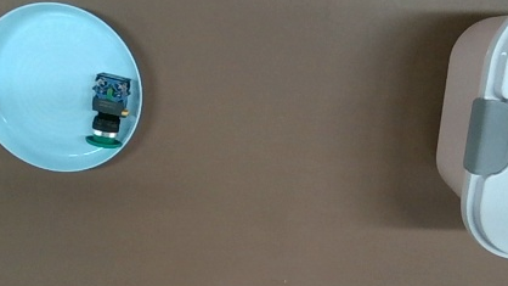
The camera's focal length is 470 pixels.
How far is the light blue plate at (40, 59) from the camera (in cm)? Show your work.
Physical size ≈ 18.4 cm
Edge pixels: (57, 3), (57, 170)
Size in the image = 170 - 3 = 167 px
Depth = focal length * physical size / size in the image = 470 * 18.4 / 167 = 51.8 cm
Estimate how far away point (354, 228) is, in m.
0.587
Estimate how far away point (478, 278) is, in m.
0.610
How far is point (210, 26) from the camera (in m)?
0.512
